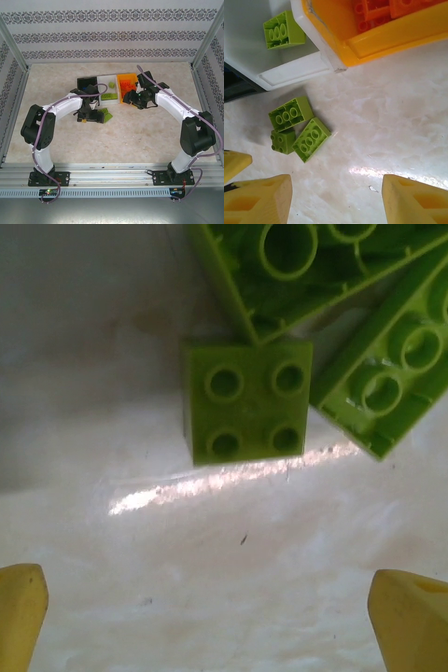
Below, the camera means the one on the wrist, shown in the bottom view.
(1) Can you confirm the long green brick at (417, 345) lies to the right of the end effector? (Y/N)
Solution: Y.
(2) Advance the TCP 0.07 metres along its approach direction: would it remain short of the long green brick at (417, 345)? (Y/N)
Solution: N.
